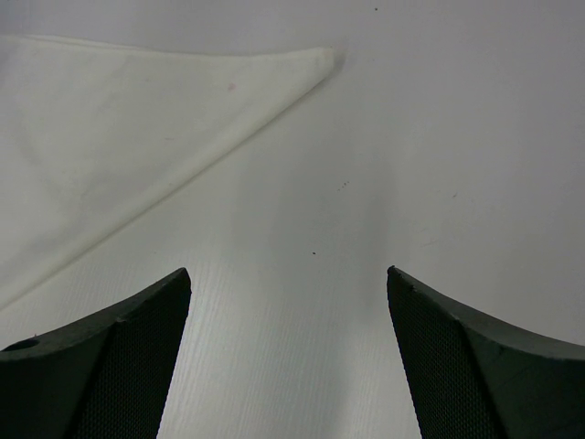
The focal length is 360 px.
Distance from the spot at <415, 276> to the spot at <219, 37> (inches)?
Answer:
12.9 in
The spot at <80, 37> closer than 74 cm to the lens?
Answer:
yes
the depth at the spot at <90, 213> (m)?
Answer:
0.372 m
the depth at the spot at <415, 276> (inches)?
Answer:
13.1 in
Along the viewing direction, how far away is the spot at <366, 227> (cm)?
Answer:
34.4 cm
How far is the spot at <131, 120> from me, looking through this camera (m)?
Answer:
0.387 m
